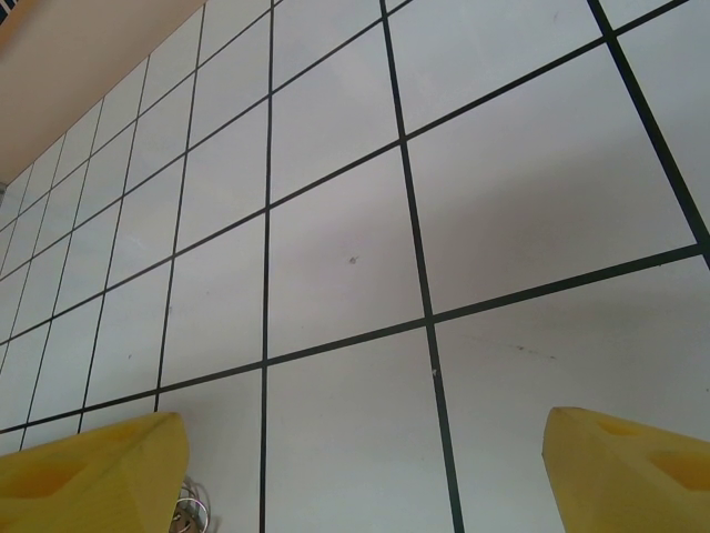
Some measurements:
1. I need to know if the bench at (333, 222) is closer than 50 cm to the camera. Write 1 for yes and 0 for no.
1
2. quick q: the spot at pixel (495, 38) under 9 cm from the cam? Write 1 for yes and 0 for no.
0
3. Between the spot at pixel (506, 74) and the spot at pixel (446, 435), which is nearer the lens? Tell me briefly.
The nearer one is the spot at pixel (446, 435).
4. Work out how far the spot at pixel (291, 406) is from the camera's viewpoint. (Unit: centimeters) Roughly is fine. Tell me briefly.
About 22 cm.
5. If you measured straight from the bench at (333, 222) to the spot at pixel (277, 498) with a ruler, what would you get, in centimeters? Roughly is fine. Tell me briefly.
~14 cm
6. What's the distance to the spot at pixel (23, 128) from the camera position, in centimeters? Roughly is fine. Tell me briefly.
The depth is 62 cm.
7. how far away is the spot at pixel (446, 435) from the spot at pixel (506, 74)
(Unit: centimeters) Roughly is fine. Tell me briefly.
Close to 17 cm.
